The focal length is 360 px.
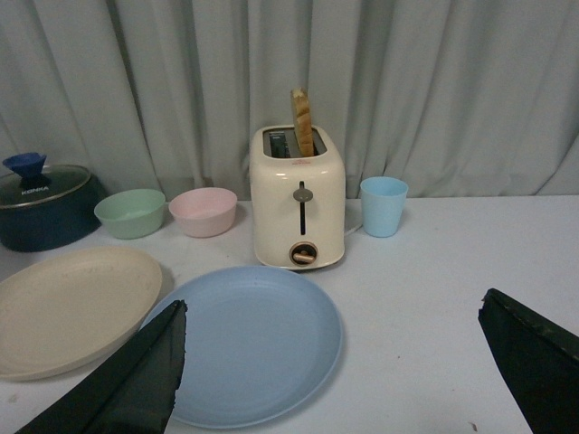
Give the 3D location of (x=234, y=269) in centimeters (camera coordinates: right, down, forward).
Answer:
(-7.7, 6.7, 49.9)

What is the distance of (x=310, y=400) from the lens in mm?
354

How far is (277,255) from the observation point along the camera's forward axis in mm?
504

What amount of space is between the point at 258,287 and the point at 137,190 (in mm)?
344

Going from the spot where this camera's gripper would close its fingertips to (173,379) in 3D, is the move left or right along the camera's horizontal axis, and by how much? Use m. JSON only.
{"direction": "left", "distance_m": 0.037}

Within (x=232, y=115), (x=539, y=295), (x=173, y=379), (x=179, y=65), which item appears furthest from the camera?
(x=232, y=115)

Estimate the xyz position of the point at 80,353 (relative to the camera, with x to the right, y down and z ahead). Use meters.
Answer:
(-0.223, 0.142, 0.380)

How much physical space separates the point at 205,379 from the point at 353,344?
0.17 meters

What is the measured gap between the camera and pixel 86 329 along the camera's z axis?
436 mm

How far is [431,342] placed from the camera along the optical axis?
41.5cm

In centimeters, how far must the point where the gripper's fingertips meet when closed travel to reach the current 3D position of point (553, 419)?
5.8

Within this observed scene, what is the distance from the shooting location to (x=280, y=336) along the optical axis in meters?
0.42

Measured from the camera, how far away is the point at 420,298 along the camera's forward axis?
1.567ft

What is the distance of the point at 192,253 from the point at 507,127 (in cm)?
58.6

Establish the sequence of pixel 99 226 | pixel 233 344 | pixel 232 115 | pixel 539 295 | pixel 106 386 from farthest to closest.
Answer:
1. pixel 99 226
2. pixel 232 115
3. pixel 539 295
4. pixel 233 344
5. pixel 106 386

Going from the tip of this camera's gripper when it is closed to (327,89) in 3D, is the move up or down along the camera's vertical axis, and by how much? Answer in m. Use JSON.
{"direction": "up", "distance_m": 0.235}

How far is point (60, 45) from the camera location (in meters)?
0.54

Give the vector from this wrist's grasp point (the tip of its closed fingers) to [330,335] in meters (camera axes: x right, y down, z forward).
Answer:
(0.037, 0.106, 0.303)

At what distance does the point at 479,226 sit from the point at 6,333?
2.341ft

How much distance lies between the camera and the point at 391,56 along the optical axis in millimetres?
555

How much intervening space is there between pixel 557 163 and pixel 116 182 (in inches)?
33.34

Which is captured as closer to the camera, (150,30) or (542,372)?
(542,372)

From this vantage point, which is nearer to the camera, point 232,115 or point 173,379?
point 173,379

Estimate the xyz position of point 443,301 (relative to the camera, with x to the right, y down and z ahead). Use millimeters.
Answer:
(202, 106, 472)

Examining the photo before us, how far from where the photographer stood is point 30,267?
51.4 centimetres

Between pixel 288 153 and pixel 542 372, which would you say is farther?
pixel 288 153

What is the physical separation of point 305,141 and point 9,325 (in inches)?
17.68
